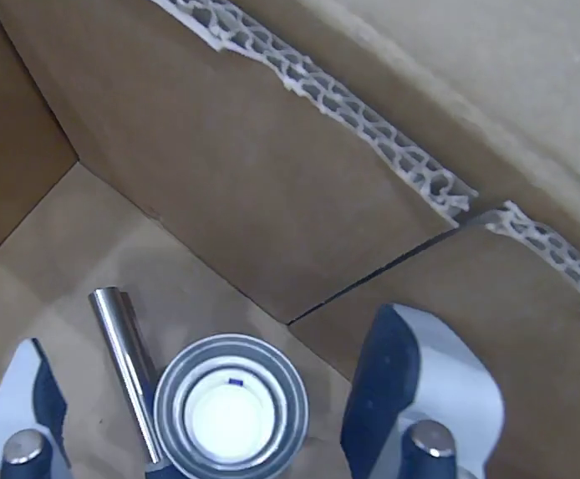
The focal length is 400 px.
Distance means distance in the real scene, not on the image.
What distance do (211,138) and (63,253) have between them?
14.1 centimetres

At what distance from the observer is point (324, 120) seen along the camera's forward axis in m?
0.07

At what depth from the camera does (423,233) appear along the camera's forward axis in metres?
0.08

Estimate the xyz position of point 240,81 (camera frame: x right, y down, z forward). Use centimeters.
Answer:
(-0.9, -2.7, 7.6)

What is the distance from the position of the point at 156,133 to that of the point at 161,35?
1.64 inches

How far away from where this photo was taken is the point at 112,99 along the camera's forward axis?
11.7 cm

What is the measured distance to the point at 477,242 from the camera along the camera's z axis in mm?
72

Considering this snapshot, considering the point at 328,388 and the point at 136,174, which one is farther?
the point at 328,388

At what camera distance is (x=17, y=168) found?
173 millimetres

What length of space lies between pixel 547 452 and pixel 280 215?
0.10 meters

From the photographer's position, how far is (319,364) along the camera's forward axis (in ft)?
0.67

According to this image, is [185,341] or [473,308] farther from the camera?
[185,341]

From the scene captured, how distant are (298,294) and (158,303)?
0.08 metres

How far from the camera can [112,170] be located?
0.18m

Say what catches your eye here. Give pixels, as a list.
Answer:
- white cap (231, 421)

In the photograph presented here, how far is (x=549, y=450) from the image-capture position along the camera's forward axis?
0.12 m

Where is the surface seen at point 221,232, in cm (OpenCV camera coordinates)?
(-2.7, 0.0, 15.2)

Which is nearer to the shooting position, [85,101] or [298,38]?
[298,38]
